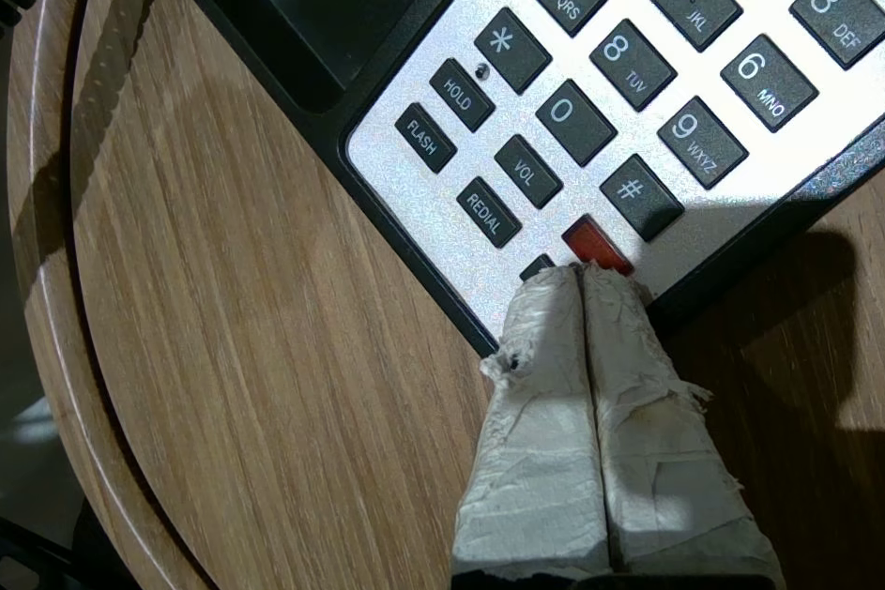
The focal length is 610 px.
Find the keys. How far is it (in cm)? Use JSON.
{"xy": [632, 63], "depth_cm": 11.7}
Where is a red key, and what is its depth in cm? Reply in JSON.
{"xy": [596, 246], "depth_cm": 12.7}
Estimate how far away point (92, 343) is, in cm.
22.1
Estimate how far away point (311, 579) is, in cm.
20.6
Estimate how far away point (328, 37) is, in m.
0.155
